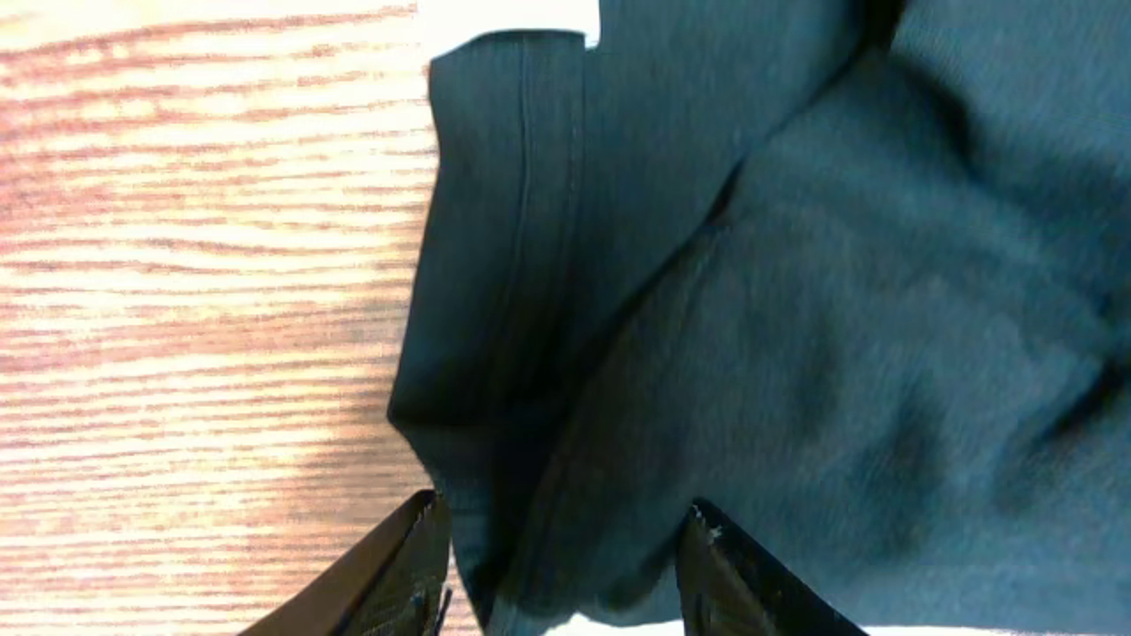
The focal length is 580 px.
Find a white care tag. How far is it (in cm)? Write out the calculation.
Location: (446, 34)
Endpoints: (423, 29), (599, 29)
Apparent size = 599 - 423 = 176 px
Real size ~ 3.5 cm
Distance from the camera = focal length * real size / apparent size = 580 * 3.5 / 176 = 11.5 cm
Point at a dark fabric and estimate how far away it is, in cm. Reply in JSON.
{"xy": [771, 299], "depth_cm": 11.7}
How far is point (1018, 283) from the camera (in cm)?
11.6
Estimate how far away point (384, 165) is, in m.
0.117
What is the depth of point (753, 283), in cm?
11.7
